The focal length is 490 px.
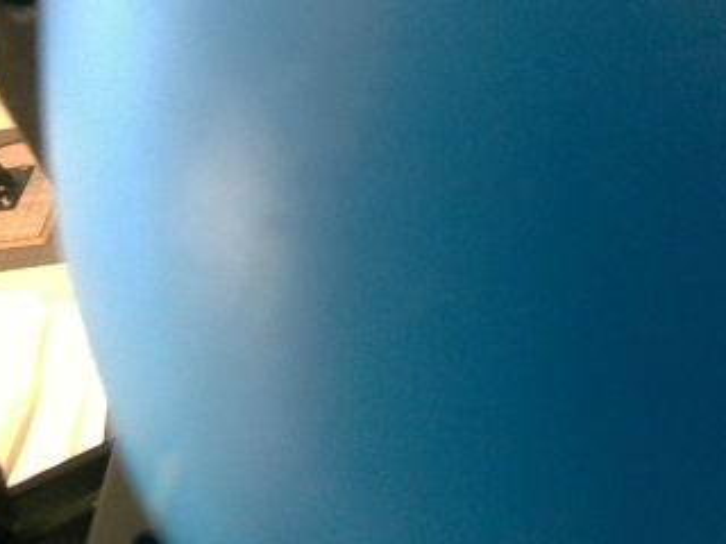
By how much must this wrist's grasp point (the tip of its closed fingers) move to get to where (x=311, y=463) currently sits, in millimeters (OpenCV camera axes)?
(-18, 14, -59)

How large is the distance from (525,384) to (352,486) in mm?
21

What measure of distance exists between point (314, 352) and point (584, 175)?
1.20 inches

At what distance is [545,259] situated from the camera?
0.147ft

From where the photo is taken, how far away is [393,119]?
0.149ft

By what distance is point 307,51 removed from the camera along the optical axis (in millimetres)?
45

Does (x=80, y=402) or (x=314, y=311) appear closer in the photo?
(x=314, y=311)

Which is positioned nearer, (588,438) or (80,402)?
(588,438)

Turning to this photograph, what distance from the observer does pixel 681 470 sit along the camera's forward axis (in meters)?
0.046

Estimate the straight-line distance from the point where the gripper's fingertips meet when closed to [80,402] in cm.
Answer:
34.1

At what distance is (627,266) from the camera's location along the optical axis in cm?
4.4

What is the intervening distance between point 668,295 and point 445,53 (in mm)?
30

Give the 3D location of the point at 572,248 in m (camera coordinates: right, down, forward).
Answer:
(0.019, -0.002, 0.044)

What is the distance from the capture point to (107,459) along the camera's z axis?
0.070 metres

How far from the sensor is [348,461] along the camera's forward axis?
52 mm

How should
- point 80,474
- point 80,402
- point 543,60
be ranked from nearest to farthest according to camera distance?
point 543,60, point 80,474, point 80,402

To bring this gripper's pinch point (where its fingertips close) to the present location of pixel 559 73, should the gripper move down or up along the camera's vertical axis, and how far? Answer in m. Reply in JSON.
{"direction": "up", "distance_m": 0.024}

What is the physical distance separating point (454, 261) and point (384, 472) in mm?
23

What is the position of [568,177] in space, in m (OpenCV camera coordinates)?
(0.018, -0.008, 0.043)

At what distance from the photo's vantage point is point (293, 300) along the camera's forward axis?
0.049 meters

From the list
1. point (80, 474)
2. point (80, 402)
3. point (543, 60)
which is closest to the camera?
point (543, 60)

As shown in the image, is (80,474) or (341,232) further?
(80,474)

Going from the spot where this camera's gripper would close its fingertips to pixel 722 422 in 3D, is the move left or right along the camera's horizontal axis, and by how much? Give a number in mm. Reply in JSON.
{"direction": "right", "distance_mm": 21}

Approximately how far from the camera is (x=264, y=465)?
54mm

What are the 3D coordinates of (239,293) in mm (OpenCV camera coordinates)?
(-12, 2, 49)

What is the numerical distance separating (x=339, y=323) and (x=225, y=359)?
0.013 m
